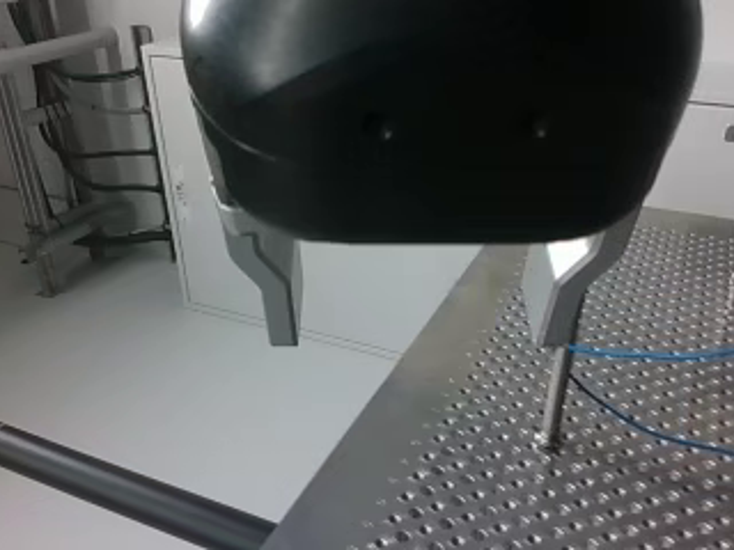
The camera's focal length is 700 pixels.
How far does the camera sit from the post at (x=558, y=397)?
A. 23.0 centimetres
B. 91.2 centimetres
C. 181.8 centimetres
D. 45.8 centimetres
D.

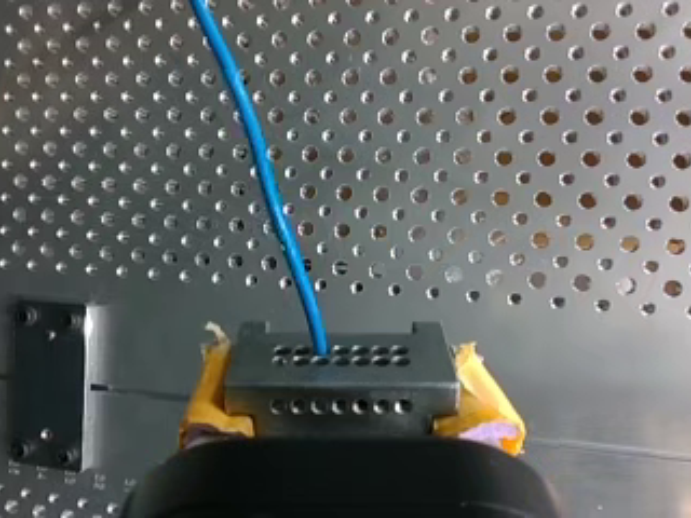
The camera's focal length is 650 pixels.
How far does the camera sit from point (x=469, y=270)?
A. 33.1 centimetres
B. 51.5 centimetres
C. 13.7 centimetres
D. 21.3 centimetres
A.

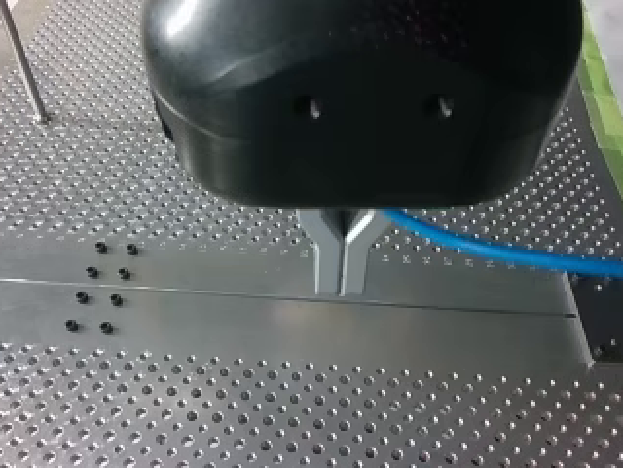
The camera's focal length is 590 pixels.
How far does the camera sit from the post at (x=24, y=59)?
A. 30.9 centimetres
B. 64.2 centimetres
B.

